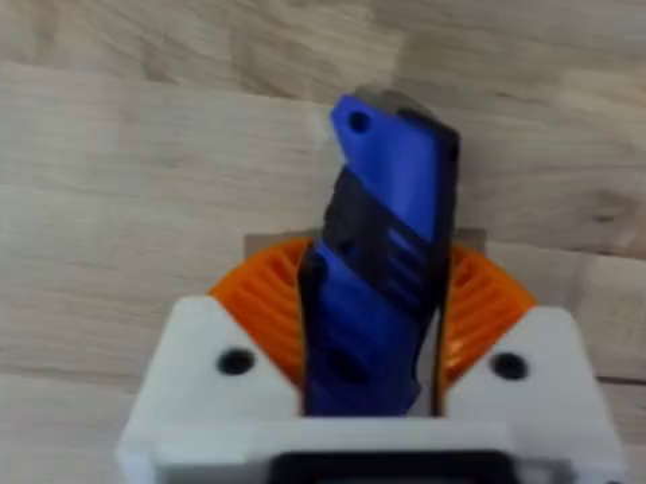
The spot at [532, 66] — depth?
about 174 mm
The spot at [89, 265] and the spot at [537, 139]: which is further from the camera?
the spot at [89, 265]
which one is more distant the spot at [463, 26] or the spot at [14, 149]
the spot at [14, 149]
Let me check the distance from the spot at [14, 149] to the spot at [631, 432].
about 292 mm
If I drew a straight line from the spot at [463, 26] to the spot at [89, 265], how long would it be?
about 176 mm
